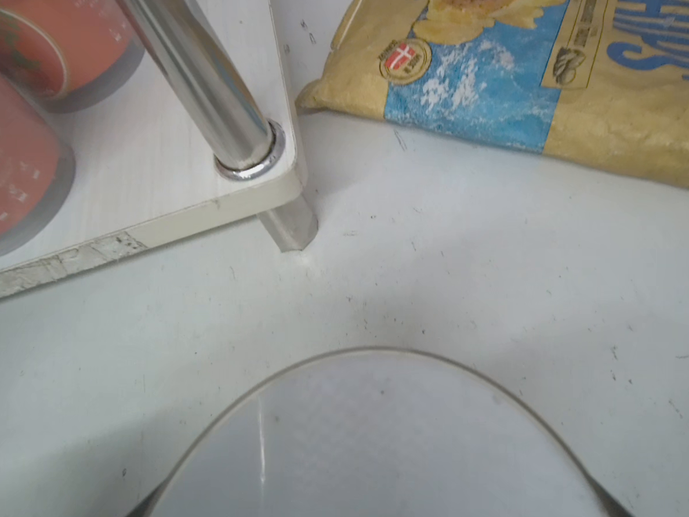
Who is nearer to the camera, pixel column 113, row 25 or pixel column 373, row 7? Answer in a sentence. Pixel column 113, row 25 is in front.
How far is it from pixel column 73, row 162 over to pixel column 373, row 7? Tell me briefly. Estimated: 19.1 centimeters.
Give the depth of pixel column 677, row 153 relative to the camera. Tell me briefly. Roughly 16.9 centimeters.
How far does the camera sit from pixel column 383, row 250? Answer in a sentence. It's roughly 20.4 centimeters from the lens.
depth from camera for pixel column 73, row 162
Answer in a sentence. The camera is 17.9 centimeters from pixel column 73, row 162.
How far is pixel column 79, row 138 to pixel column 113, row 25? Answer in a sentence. I get 5.3 centimeters.
